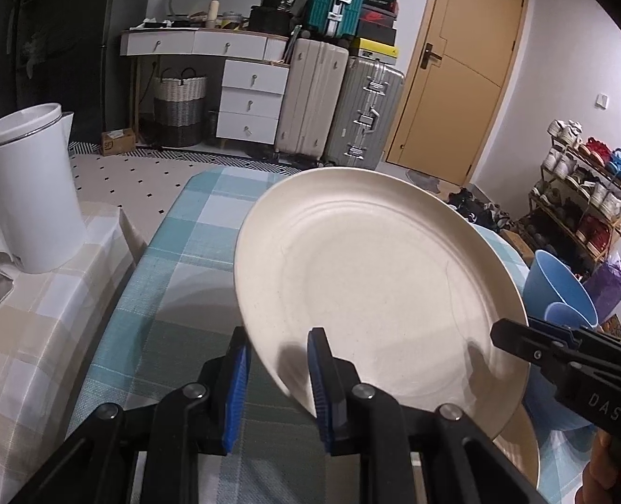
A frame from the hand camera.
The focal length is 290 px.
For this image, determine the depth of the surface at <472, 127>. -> about 108.9 inches
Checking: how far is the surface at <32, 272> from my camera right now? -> about 14.1 inches
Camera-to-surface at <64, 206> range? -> about 15.0 inches
